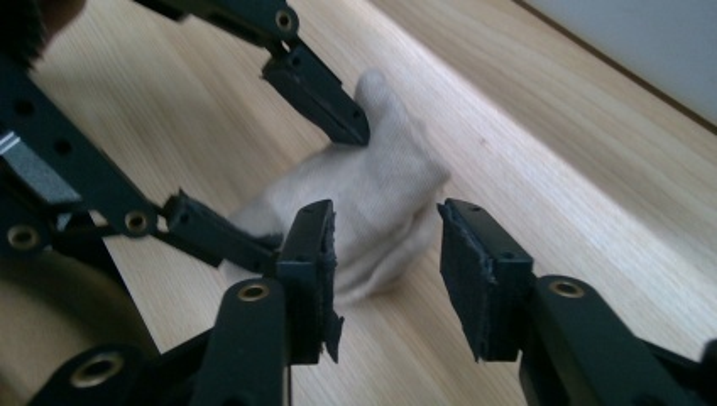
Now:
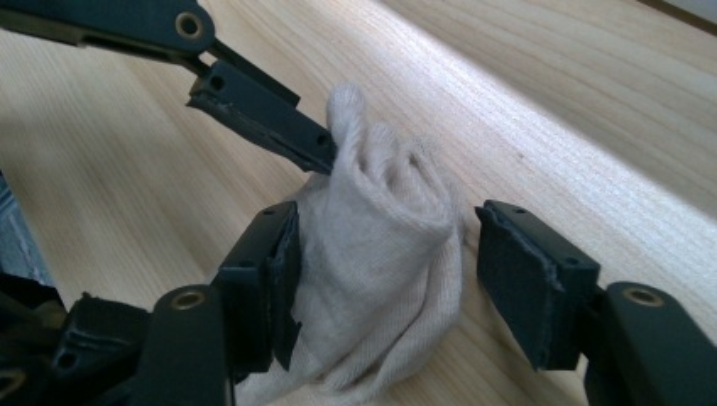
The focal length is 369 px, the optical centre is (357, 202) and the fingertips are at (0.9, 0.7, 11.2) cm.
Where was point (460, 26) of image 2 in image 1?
[448, 42]
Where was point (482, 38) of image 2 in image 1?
[464, 53]
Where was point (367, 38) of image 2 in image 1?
[377, 42]
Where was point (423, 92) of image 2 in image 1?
[416, 87]
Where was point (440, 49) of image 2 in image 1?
[432, 58]
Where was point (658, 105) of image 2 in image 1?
[580, 115]
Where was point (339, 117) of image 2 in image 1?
[371, 98]
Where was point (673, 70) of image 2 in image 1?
[592, 92]
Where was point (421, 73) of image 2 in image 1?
[416, 74]
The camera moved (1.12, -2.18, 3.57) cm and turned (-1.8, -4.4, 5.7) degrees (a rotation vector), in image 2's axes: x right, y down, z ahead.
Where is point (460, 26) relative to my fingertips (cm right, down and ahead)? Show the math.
In image 1: (448, 42)
Lens distortion: small, but the parallax is too slight for a reliable depth
Depth ~ 12.9 cm
Right of the camera = (x - centre x) * depth / focal length = (460 - 357) * 12.9 / 369 = 3.6 cm
Down from the camera = (y - centre y) * depth / focal length = (26 - 202) * 12.9 / 369 = -6.2 cm
Offset = (right, down, depth) - fingertips = (3.6, -6.2, 12.9) - (0.9, 0.7, 11.2) = (2.7, -6.9, 1.7) cm
Between the fingers? no
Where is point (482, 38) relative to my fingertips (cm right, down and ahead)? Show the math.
In image 1: (464, 53)
Lens distortion: small
Without the rotation = (464, 53) rotated by (1.8, 4.4, -5.7) degrees = (480, 24)
Parallax in y = 24 - 38 = -14 px
Pixels from centre = 24 - 202 = -178 px
Depth = (focal length * move down - pixels from centre * move ahead) / parallax = (369 * (-2.18) - (-178) * 3.57) / (-14) = (-804.42 - (-635.46)) / (-14) = -168.96 / (-14) = 12.1 cm
Right of the camera = (x - centre x) * depth / focal length = (482 - 357) * 12.1 / 369 = 4.1 cm
Down from the camera = (y - centre y) * depth / focal length = (38 - 202) * 12.1 / 369 = -5.4 cm
Offset = (right, down, depth) - fingertips = (4.1, -5.4, 12.1) - (0.9, 0.7, 11.2) = (3.2, -6.1, 0.9) cm
Between the fingers? no
